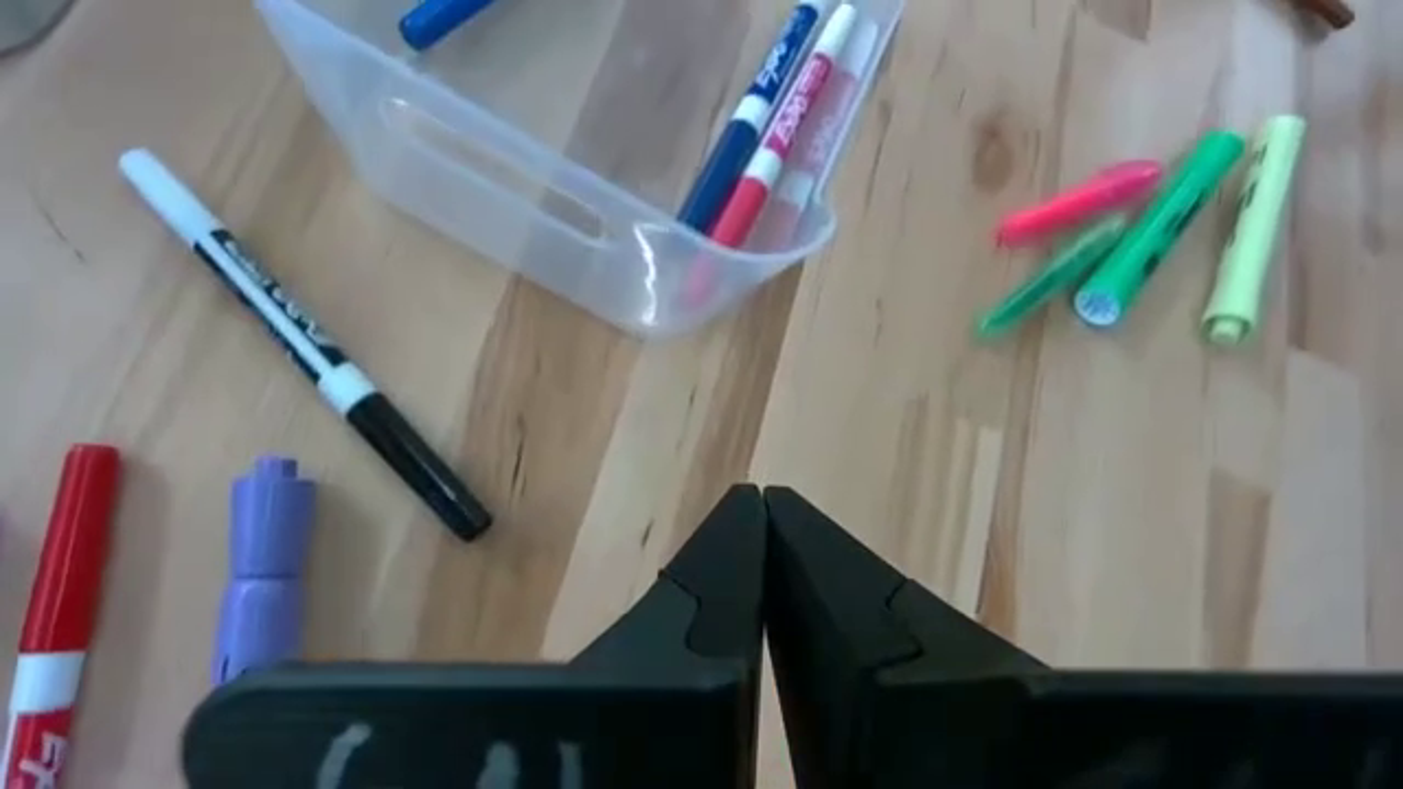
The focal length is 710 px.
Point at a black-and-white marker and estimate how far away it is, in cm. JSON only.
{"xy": [308, 351], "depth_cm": 18.4}
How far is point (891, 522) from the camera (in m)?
0.231
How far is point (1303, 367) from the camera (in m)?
0.305
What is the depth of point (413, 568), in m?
0.188
